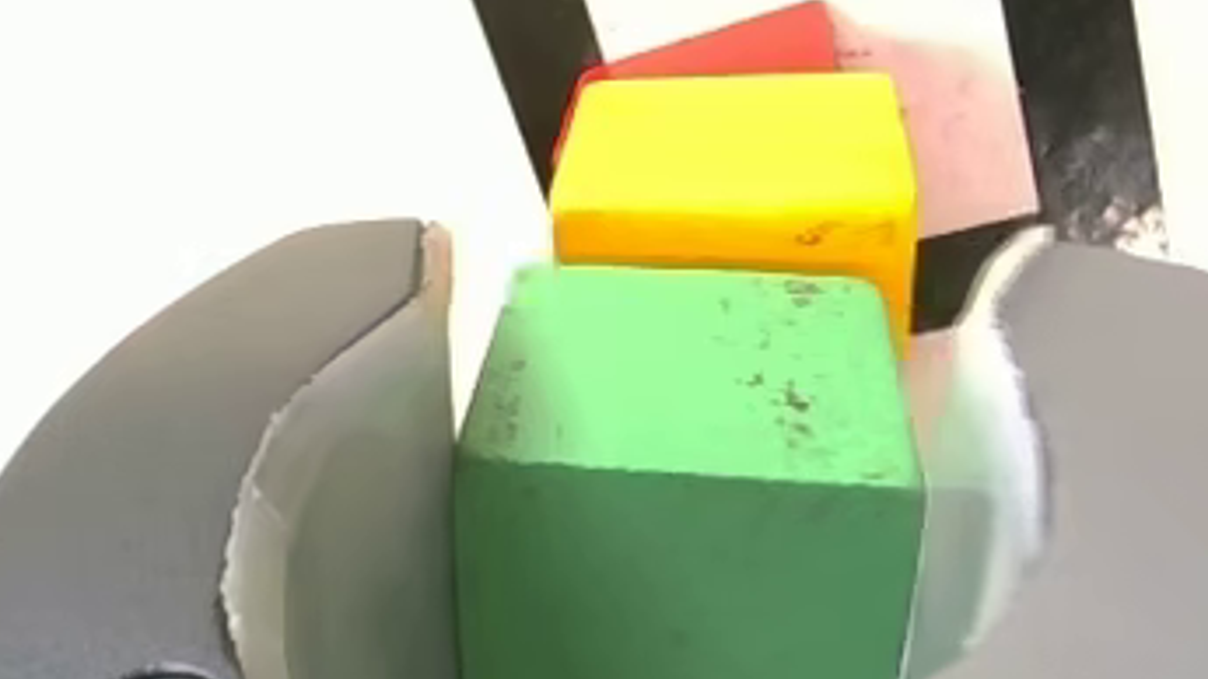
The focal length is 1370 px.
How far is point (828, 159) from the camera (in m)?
0.16
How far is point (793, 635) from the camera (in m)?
0.11
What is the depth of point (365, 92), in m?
0.24
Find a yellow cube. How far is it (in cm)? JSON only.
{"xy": [723, 169], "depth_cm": 15.8}
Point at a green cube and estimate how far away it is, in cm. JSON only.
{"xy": [740, 484], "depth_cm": 11.0}
